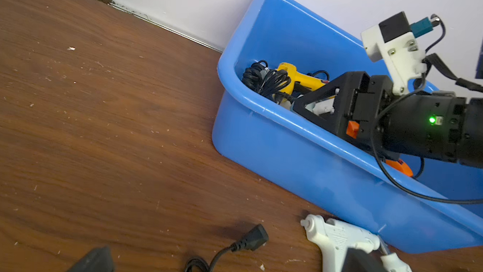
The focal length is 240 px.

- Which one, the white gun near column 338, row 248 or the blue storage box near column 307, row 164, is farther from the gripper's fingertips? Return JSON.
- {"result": "white gun"}
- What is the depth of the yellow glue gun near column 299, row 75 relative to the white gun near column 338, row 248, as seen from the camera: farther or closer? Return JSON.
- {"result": "farther"}
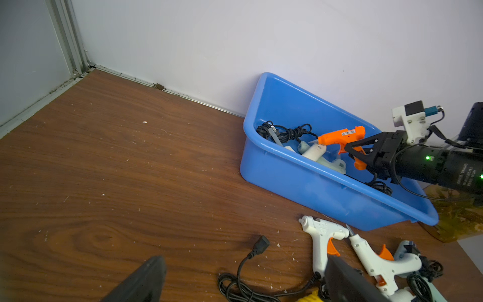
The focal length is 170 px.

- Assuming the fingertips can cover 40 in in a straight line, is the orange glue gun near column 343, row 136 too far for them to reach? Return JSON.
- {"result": false}
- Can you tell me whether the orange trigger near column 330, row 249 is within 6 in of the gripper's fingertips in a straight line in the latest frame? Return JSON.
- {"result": false}
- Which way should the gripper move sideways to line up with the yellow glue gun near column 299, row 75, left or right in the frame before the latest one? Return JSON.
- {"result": "right"}
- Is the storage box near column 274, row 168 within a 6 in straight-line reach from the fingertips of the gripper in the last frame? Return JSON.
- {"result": false}
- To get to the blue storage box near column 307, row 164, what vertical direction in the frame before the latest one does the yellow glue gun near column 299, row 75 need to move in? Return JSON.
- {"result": "down"}
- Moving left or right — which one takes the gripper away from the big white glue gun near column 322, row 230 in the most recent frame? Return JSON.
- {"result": "left"}
